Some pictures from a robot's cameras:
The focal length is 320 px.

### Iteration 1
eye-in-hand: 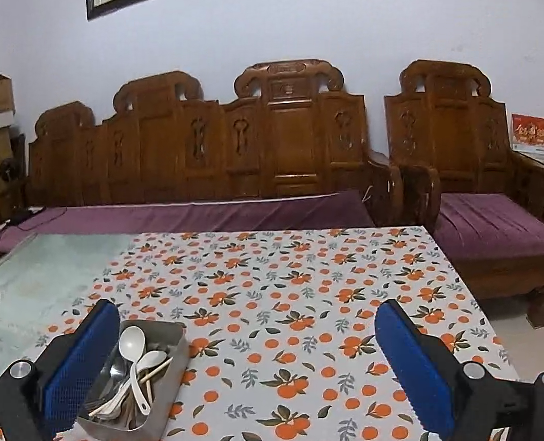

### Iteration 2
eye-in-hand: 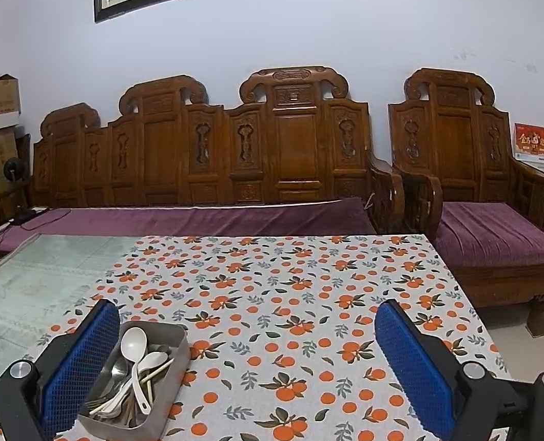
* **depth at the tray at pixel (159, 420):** 0.3 m
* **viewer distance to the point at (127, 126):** 1.6 m
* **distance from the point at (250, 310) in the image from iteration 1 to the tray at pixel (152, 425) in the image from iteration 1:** 0.3 m
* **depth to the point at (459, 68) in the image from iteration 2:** 1.3 m
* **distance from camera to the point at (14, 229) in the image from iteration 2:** 1.3 m
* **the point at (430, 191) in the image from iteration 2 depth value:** 0.9 m
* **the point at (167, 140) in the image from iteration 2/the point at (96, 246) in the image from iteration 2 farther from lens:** The point at (167, 140) in the image from iteration 2
